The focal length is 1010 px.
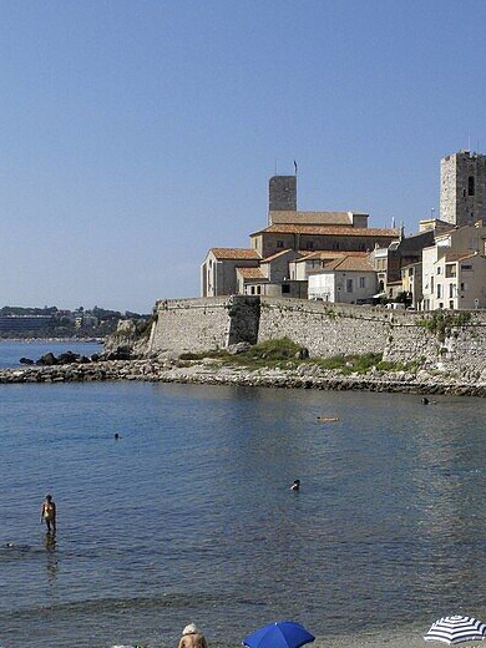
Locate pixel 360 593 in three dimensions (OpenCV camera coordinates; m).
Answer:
(2.38, 5.49, 19.96)

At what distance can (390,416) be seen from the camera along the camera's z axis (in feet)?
170

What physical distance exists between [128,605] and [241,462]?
1904cm

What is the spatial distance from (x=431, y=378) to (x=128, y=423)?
851 inches

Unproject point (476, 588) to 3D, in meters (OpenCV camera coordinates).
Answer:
(4.81, 5.46, 20.05)

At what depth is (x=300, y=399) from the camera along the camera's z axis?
64.8 metres

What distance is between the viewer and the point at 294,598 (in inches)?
776

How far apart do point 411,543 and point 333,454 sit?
51.4ft

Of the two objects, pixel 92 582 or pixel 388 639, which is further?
pixel 92 582

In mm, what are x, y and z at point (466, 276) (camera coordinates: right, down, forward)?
(16146, -3470, 72097)

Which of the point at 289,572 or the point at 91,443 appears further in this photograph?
the point at 91,443

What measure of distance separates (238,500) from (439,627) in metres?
15.8

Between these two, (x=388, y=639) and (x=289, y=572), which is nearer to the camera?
(x=388, y=639)

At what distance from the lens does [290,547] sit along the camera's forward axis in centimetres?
2426

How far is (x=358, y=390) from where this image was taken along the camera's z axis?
68066 millimetres

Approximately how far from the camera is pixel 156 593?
804 inches

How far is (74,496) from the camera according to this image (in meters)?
33.2

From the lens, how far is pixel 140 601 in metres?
20.0

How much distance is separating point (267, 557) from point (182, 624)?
544 cm

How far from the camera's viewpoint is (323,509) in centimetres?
2914

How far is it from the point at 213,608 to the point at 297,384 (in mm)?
53985

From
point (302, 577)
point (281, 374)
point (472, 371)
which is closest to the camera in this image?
point (302, 577)

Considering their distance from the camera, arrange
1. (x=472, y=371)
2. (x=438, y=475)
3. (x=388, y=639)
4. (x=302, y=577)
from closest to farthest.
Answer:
(x=388, y=639) < (x=302, y=577) < (x=438, y=475) < (x=472, y=371)
